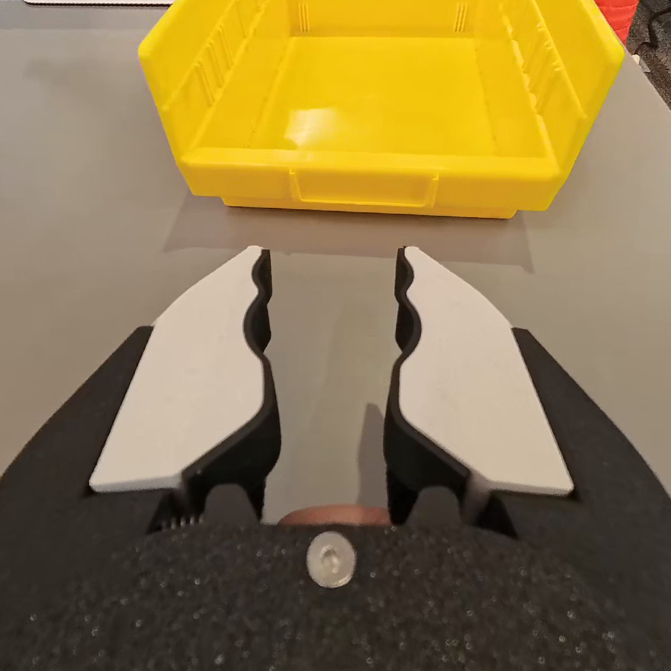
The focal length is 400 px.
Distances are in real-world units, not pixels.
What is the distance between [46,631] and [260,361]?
0.155ft

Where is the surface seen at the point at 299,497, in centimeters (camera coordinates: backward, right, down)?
(-17.7, -1.5, 6.4)

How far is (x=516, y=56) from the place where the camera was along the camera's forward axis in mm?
242

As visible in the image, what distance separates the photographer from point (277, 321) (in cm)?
21.8

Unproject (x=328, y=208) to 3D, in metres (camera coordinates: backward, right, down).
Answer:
(-0.238, -0.005, -0.080)

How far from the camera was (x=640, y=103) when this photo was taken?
29.6 centimetres

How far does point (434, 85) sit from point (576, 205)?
0.164 m

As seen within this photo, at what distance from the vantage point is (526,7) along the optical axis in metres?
0.234

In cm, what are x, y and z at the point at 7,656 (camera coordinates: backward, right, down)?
(-4.7, -3.4, 3.3)

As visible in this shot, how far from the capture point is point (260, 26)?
28.4cm

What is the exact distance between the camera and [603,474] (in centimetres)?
6.7

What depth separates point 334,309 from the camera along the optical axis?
21.9 centimetres

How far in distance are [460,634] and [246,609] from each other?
0.93 inches

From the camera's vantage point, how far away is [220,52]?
9.13 inches

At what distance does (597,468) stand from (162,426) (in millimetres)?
72

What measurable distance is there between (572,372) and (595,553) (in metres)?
0.160

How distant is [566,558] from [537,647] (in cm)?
1.4

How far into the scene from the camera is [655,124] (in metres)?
0.284
